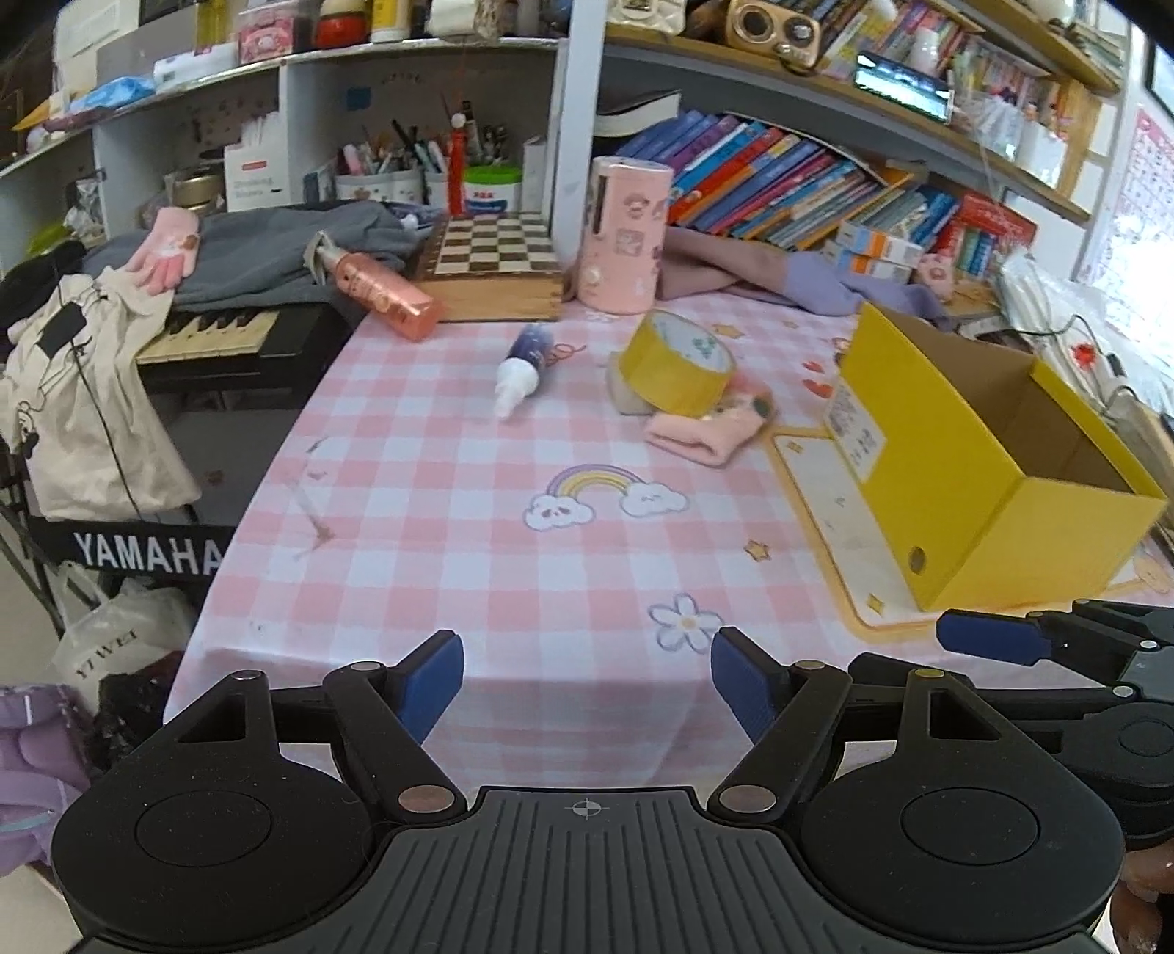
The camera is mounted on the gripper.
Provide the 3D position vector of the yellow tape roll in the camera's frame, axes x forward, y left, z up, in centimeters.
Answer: (36.6, -5.6, 9.9)
